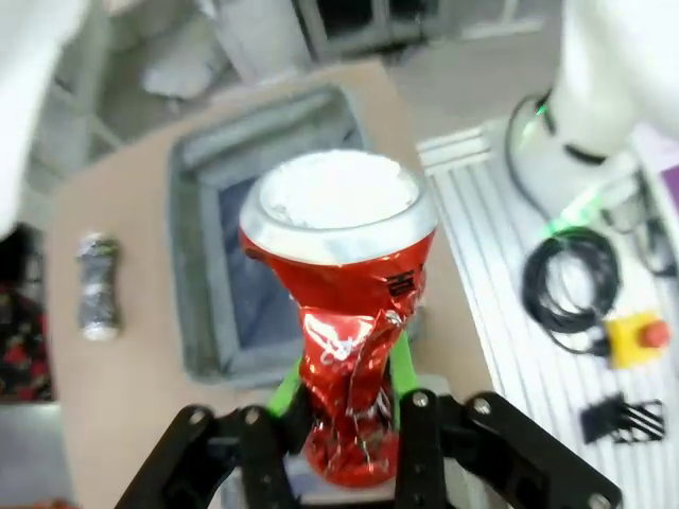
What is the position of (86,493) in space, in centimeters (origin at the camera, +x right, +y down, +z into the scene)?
(-37.1, 34.2, 40.0)

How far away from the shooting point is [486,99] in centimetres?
139.5

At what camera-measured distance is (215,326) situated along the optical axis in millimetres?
406

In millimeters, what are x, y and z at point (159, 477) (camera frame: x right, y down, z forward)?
(-46, 56, 81)

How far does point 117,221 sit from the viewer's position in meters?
0.499

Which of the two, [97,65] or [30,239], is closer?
[30,239]

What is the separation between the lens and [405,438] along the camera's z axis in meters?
0.089

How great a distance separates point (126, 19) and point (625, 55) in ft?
9.556

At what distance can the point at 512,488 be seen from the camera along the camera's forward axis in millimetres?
82

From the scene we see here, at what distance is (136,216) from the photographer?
0.493 metres

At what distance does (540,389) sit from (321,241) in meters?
0.493

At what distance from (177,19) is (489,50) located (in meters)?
1.804

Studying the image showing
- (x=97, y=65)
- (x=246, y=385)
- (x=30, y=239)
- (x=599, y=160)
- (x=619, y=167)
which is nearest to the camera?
(x=246, y=385)

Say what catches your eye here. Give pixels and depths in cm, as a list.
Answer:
- red can [342,308]: 11.1 cm
- basket [196,265]: 41.3 cm
- black-and-silver can [99,287]: 42.8 cm

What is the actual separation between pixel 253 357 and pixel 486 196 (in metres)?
0.404

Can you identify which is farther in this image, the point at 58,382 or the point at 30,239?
the point at 30,239

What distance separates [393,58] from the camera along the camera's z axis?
4.990 ft

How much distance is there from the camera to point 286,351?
391 mm
